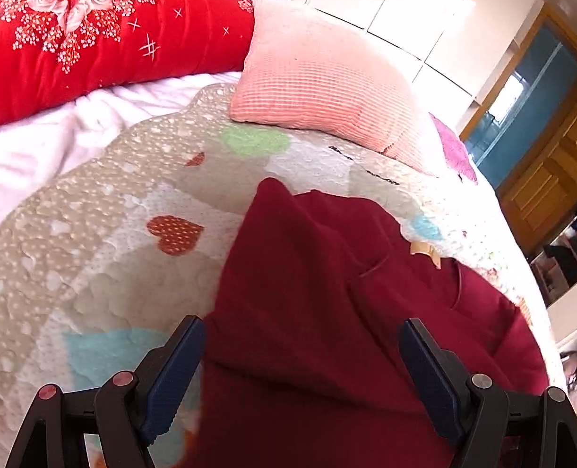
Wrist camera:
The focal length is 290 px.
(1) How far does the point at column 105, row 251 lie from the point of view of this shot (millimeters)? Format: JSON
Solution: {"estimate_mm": 182}
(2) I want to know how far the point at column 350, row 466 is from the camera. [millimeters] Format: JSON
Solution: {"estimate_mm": 127}
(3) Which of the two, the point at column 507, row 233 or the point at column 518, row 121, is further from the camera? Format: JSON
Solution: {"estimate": "point at column 518, row 121"}
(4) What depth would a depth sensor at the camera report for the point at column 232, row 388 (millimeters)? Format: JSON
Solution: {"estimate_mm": 140}
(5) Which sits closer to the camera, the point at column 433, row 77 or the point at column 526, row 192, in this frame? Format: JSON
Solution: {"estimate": "point at column 433, row 77"}
